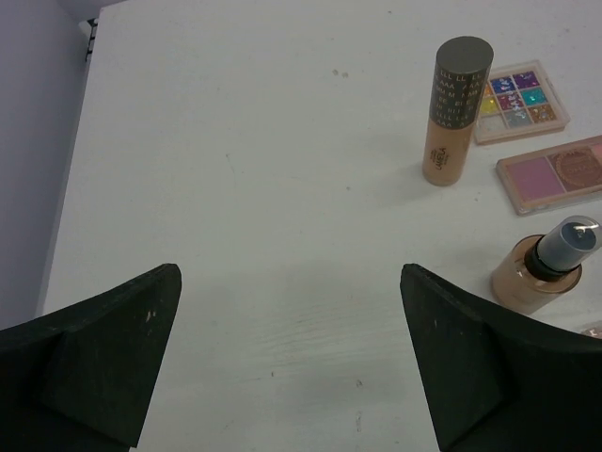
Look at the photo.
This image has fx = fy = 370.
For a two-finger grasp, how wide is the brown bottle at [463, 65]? 2.9 cm, roughly.
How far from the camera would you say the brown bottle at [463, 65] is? About 20.1 cm.
